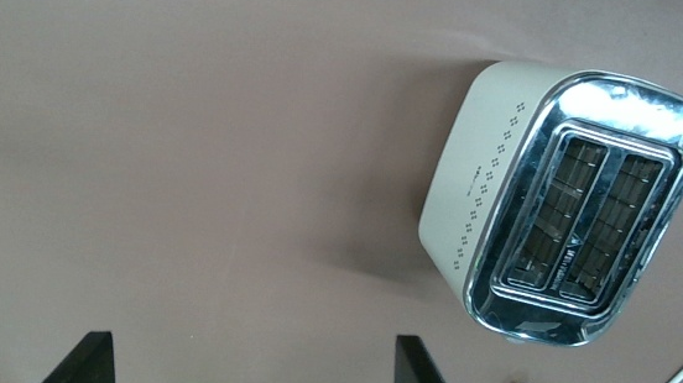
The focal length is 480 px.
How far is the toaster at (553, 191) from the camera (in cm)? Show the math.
Actual size ≈ 24.4 cm
Edges: (498, 331), (602, 72)
Apparent size = sqrt((602 - 498)^2 + (331 - 72)^2) = 279 px
Distance = focal length * actual size / apparent size = 480 * 24.4 / 279 = 42.0 cm
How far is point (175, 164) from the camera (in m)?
0.573
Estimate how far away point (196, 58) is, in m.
0.539
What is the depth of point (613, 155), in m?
0.393
